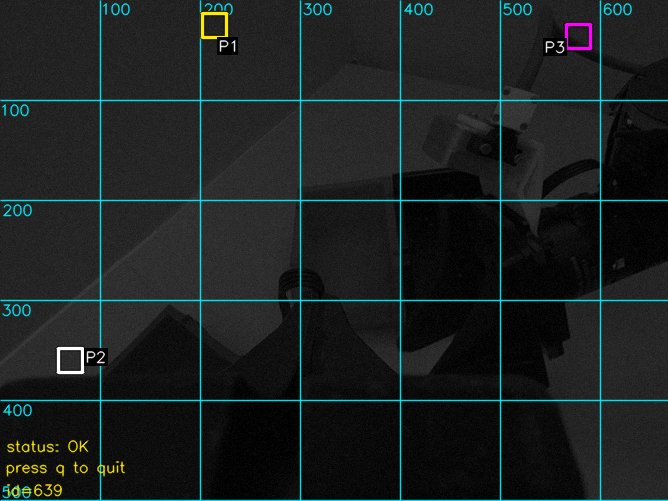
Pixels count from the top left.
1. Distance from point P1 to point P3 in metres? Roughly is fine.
0.53 m
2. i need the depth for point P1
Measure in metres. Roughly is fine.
0.59 m
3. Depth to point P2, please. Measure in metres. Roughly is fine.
0.52 m
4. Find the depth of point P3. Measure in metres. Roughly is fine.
0.60 m
